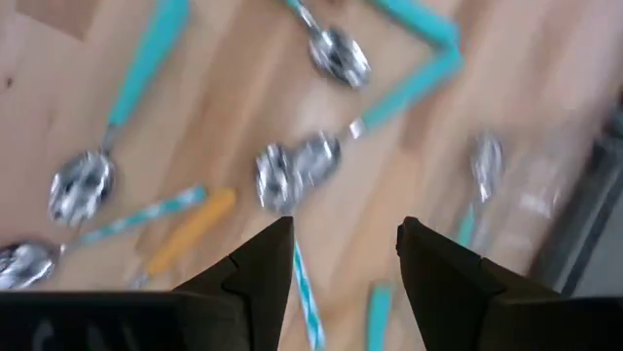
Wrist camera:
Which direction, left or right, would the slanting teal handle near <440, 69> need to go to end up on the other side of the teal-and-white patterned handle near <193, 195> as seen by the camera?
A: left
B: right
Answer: A
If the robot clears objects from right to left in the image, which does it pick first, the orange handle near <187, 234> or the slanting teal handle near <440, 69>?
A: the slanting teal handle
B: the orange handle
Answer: A
